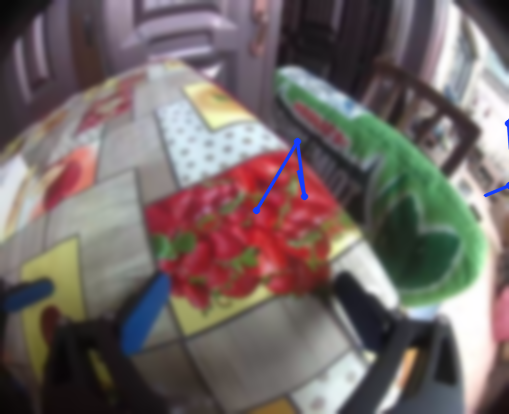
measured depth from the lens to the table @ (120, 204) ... 13.8 cm
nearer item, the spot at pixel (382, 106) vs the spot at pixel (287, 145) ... the spot at pixel (287, 145)
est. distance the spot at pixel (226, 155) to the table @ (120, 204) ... 10.2 cm
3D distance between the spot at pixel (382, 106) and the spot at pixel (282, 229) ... 50.3 cm
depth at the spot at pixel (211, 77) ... 74.9 cm
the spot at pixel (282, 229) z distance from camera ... 13.1 cm
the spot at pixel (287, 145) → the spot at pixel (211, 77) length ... 83.7 cm
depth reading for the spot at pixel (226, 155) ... 16.7 cm
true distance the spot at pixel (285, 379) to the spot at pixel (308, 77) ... 54.7 cm
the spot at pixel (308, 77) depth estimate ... 38.8 cm
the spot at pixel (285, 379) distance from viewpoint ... 7.7 cm
